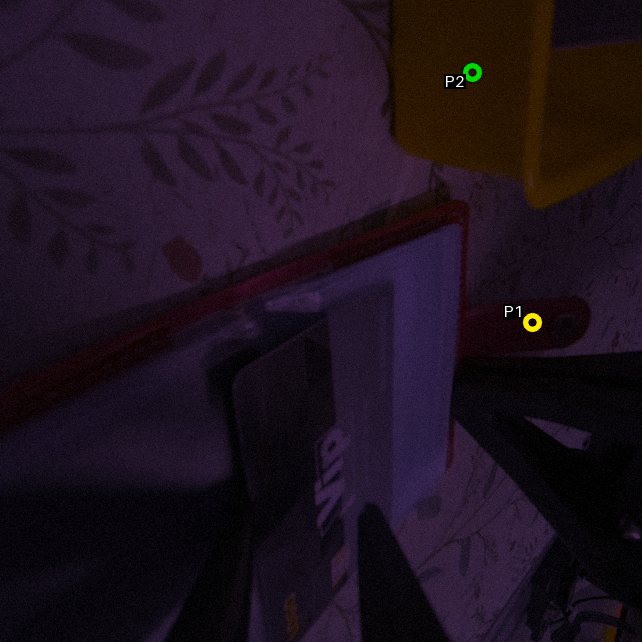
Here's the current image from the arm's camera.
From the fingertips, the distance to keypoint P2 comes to 9.9 centimeters.
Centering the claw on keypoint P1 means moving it 8.1 centimeters right and 1.0 centimeters up.
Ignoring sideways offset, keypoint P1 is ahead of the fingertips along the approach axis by 6.7 centimeters.
